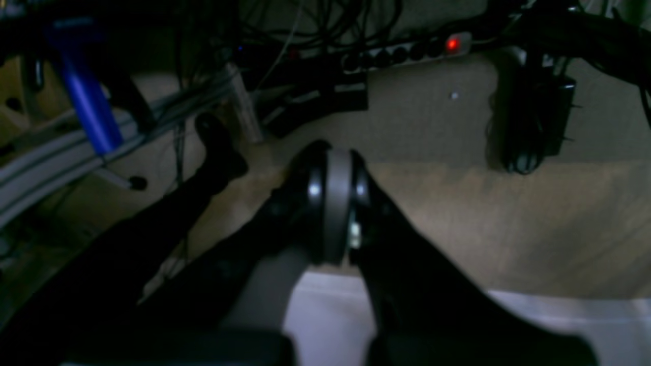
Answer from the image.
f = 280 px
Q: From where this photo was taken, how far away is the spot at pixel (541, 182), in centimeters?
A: 74.5 centimeters.
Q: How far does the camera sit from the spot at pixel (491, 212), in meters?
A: 0.824 meters.
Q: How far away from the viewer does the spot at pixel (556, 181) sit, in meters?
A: 0.735 meters.
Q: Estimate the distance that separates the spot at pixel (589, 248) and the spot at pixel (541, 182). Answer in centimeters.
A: 30.7 centimeters.
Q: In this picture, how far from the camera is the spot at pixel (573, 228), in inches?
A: 31.6 inches.
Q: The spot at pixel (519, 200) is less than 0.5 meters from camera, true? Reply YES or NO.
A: NO.
